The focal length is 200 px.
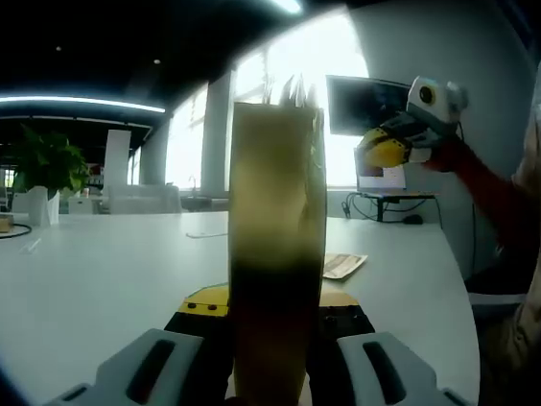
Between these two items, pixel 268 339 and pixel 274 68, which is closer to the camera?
pixel 268 339

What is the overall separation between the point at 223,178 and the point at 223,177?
2.4cm

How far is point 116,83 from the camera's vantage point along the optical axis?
251.6cm

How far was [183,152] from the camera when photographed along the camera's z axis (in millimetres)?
3553

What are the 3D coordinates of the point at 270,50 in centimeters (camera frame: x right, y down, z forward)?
(2.8, -205.4, 218.1)

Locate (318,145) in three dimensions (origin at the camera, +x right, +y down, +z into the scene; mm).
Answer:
(19, -22, 75)

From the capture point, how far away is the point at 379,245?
45.2 centimetres

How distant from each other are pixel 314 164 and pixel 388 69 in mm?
1849

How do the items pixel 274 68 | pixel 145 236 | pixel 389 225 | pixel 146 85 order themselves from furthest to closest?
1. pixel 146 85
2. pixel 274 68
3. pixel 389 225
4. pixel 145 236

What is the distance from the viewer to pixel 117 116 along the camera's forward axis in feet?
12.02

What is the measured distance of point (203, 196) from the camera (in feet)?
9.06

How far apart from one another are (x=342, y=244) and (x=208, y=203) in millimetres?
1521

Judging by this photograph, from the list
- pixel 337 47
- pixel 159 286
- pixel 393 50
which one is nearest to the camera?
pixel 159 286

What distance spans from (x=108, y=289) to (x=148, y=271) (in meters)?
0.08

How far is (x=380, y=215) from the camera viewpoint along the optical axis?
1.03 meters

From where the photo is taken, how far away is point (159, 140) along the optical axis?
440.9 centimetres

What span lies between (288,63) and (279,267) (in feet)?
8.29

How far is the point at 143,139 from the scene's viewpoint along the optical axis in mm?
5042

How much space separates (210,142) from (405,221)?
2.70 meters

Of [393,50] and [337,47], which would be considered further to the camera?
[337,47]

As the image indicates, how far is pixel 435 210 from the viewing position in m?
0.95

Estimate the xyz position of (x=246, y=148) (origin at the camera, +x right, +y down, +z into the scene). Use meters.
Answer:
(-0.009, -0.020, 0.073)

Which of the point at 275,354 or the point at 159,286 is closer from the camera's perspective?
the point at 275,354
